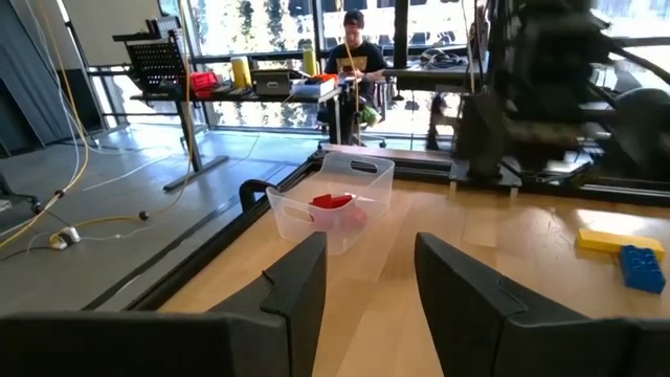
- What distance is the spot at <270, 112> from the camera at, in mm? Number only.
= 3756
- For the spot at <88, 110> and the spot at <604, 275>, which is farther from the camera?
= spot at <88, 110>
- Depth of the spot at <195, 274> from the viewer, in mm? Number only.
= 465
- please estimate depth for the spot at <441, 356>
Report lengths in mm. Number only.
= 85
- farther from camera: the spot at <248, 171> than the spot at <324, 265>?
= Yes
